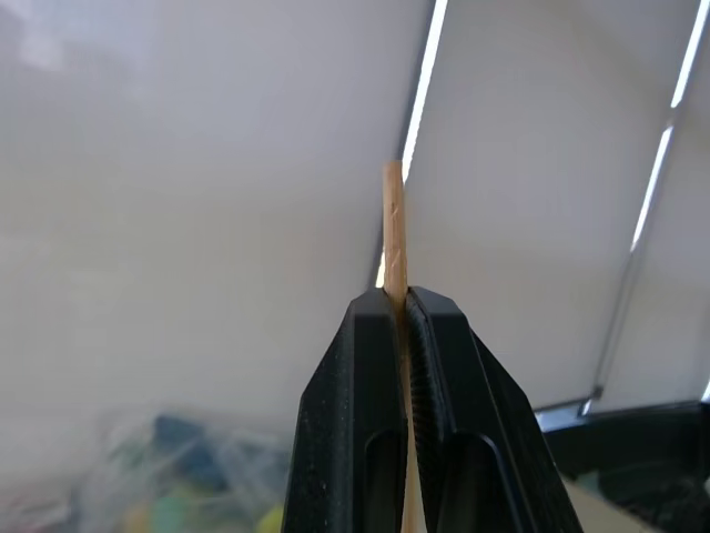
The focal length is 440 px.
Comparing how far pixel column 423, row 370 and pixel column 151, row 470 are from the camera, the nearer is pixel column 423, row 370.
Pixel column 514, row 384 appears at a camera distance of 2.7 in.
Along the camera's viewing axis, pixel column 95, row 469 is 18.2 in out.
The z-distance from the camera to pixel column 87, row 491 is 17.0 in.
